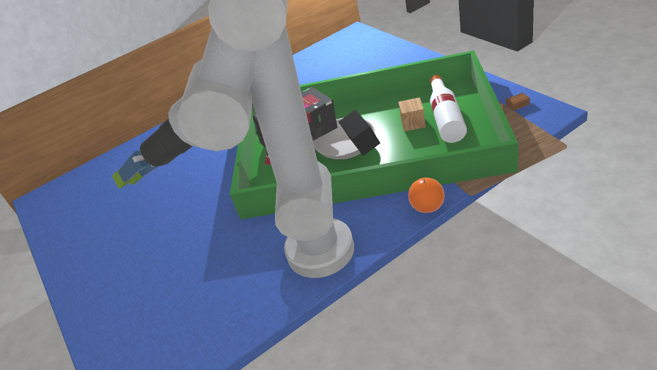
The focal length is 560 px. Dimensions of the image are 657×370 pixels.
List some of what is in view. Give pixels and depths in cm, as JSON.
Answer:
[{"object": "bottle", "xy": [446, 111], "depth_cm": 127.5}, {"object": "box", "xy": [359, 132], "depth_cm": 121.7}, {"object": "block", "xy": [518, 101], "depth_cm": 132.0}]

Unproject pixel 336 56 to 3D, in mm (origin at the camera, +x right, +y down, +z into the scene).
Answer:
(26, -390, 1720)

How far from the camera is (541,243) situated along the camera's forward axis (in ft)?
6.229

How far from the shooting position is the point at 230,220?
4.090 feet

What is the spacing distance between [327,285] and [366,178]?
24.8cm

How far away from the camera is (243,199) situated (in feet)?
3.942

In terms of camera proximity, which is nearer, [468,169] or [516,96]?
[468,169]

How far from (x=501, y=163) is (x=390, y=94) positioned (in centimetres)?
43.1

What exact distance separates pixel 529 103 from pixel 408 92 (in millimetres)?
307

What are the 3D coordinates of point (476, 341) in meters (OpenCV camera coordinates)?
(0.440, 0.464, 1.673)

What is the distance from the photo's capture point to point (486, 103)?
1.327 meters

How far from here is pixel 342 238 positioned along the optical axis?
1.083 meters

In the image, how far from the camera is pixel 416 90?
1477 mm

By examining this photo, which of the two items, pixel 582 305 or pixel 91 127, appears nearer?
pixel 91 127

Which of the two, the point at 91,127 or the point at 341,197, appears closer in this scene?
the point at 341,197

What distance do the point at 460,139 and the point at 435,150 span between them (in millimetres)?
60

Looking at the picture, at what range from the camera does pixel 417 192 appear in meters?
1.102

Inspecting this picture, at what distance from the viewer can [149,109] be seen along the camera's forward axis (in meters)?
1.596
